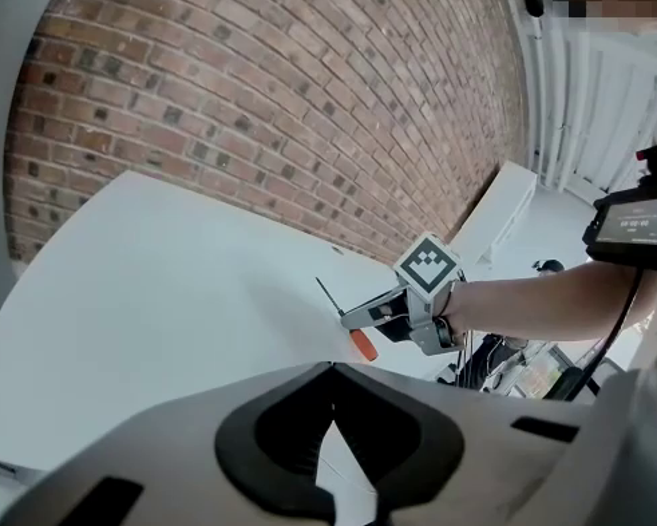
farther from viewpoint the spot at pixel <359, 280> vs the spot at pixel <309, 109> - The spot at pixel <359, 280>.
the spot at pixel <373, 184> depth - 32.0in.
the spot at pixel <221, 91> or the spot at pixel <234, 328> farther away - The spot at pixel <221, 91>.
